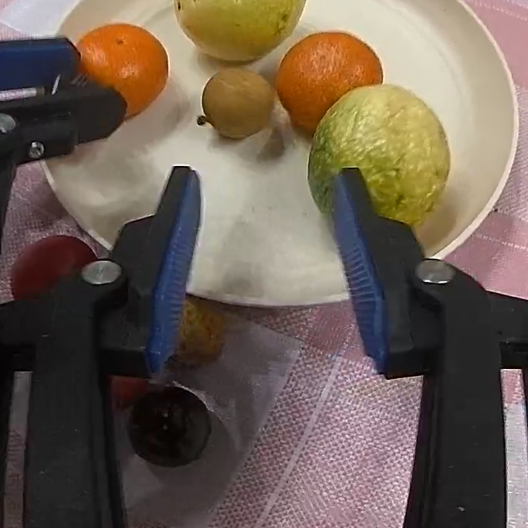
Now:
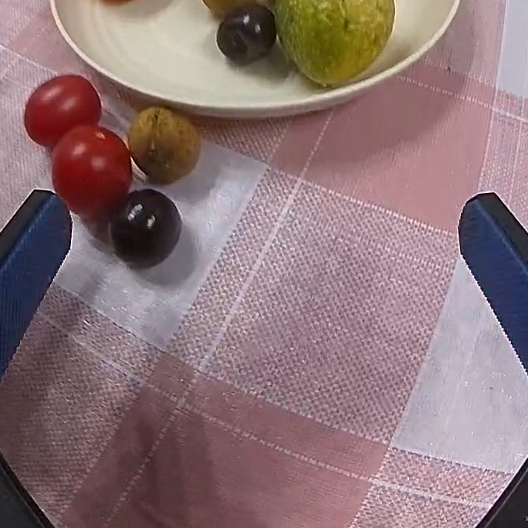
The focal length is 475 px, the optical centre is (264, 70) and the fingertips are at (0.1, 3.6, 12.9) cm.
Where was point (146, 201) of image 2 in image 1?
[172, 410]
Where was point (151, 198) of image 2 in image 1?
[175, 400]
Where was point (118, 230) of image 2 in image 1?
[139, 432]
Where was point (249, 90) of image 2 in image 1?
[275, 253]
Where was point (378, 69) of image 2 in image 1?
[429, 236]
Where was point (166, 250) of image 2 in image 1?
[195, 451]
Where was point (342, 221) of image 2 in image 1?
[386, 403]
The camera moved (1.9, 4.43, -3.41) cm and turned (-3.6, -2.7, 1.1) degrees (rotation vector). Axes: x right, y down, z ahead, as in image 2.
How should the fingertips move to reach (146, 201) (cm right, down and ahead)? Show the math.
In image 1: (172, 410)
Lens distortion: too large to triangulate
Estimated depth ≈ 14.2 cm
Right of the camera ≈ -3.7 cm
Down from the camera ≈ 4.1 cm
Offset = (right, down, depth) - fingertips = (-3.7, 4.1, 14.2) - (0.1, 3.6, 12.9) = (-3.8, 0.5, 1.3) cm
Would closing now pinch that exact spot? maybe
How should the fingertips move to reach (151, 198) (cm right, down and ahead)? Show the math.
In image 1: (175, 400)
Lens distortion: too large to triangulate
Estimated depth ≈ 14.3 cm
Right of the camera ≈ -3.6 cm
Down from the camera ≈ 4.0 cm
Offset = (right, down, depth) - fingertips = (-3.6, 4.0, 14.3) - (0.1, 3.6, 12.9) = (-3.7, 0.4, 1.4) cm
Would closing now pinch that exact spot? maybe
